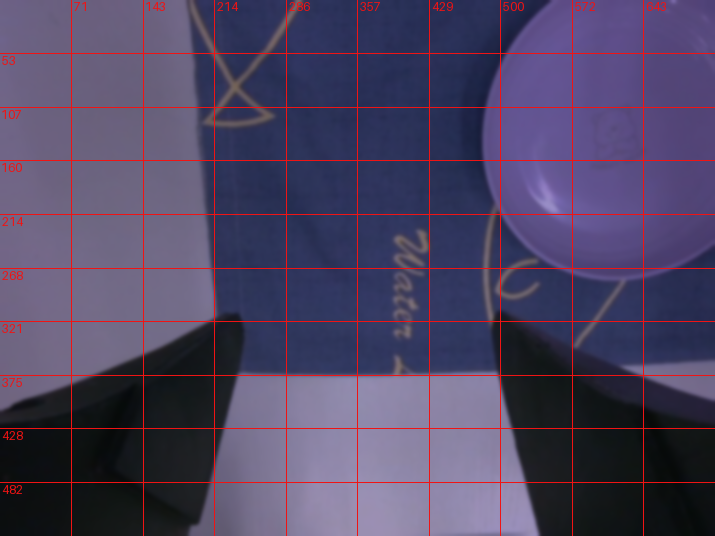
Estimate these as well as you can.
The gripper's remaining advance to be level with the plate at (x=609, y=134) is 7.5 inches.
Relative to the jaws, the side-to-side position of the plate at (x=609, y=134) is 6.8 inches to the right.
